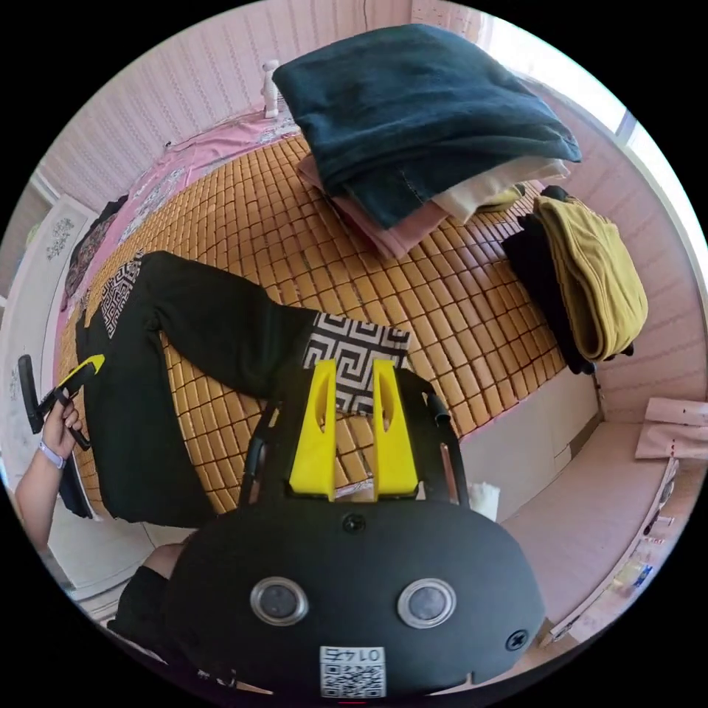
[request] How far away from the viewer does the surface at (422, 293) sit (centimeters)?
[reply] 25.6
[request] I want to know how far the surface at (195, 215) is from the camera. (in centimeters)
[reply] 31.5
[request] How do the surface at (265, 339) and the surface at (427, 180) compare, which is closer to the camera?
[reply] surface at (427, 180)
